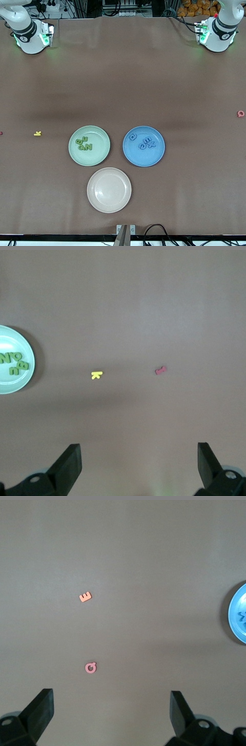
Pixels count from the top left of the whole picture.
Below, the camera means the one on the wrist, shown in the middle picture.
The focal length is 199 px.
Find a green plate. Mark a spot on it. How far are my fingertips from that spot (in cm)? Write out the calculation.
Where the fingertips would meet: pixel (139, 446), depth ~ 16.4 cm
Green plate: pixel (8, 366), depth ~ 58.2 cm
Forward = object depth - fingertip depth = 58.2 - 16.4 = 41.8 cm
Right of the fingertips ~ -41.7 cm
Down from the fingertips ~ -8.1 cm
Straight-line distance = sqrt(forward**2 + right**2 + down**2) = sqrt(41.8**2 + (-41.7)**2 + (-8.1)**2) = 59.6 cm
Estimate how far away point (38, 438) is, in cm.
63.6
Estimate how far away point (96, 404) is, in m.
0.633
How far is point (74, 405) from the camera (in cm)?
62.7
